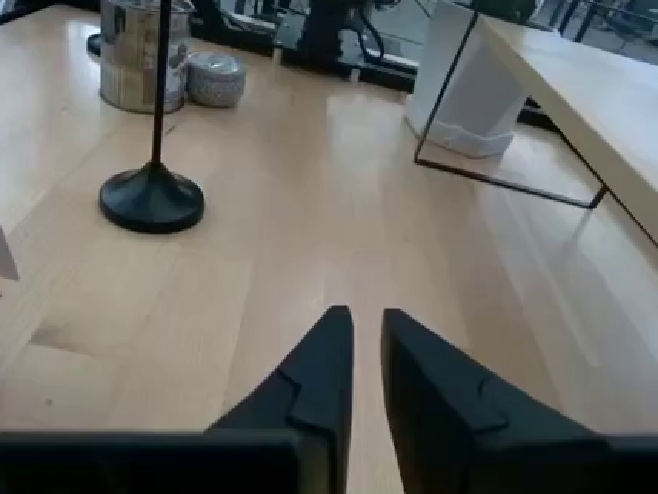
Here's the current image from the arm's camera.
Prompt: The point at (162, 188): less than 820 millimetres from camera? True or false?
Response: true

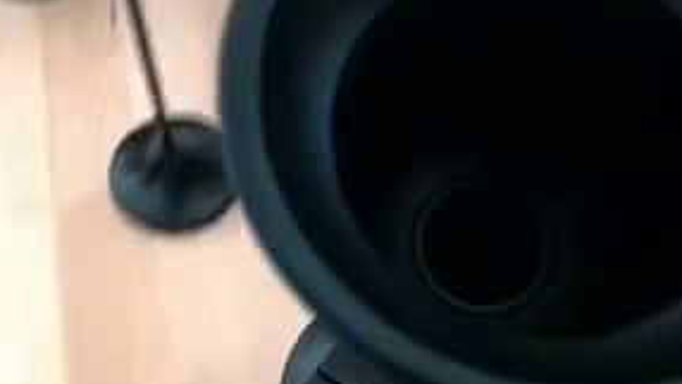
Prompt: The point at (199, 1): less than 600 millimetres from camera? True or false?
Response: true

